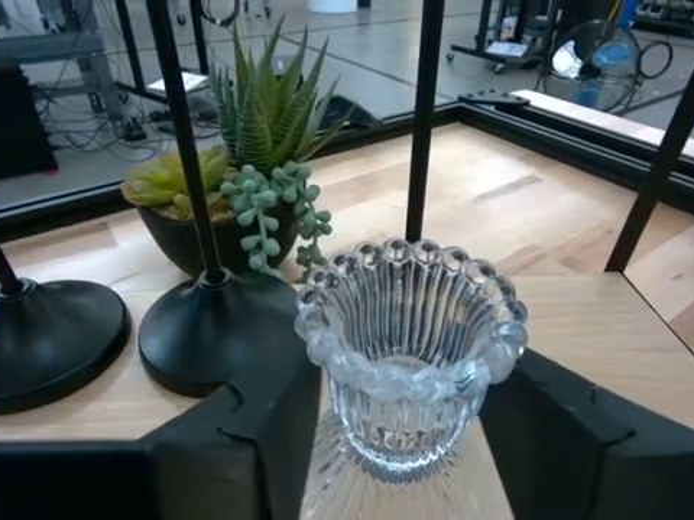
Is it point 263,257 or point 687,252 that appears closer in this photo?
point 263,257

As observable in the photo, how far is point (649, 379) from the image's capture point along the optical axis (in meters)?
0.185

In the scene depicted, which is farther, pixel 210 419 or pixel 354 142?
pixel 354 142

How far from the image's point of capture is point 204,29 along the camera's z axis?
3.377 metres

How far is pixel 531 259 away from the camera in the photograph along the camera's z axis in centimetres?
33.2

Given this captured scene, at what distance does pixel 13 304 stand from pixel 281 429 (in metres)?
0.156

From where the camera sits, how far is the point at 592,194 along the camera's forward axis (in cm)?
41.9

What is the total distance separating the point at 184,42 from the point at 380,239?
388.7cm

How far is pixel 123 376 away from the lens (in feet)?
0.597

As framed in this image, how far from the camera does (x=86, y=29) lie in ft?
8.856

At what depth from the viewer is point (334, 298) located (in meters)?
0.095

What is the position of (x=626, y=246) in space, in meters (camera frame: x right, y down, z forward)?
(0.140, -0.007, 0.231)

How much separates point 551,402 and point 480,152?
0.454 metres

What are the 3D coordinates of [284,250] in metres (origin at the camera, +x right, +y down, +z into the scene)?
(-0.038, -0.006, 0.284)

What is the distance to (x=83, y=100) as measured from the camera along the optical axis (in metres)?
3.211

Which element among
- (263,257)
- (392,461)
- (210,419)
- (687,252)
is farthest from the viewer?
(687,252)

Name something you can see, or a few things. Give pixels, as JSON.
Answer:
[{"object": "clear ribbed glass cup", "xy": [411, 354]}]

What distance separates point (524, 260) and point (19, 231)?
366mm
